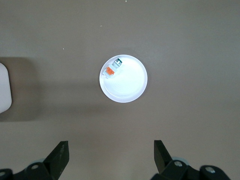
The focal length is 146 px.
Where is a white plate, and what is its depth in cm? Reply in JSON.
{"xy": [129, 88], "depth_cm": 58.0}
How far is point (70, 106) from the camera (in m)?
0.589
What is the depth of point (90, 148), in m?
0.617
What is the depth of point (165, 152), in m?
0.122
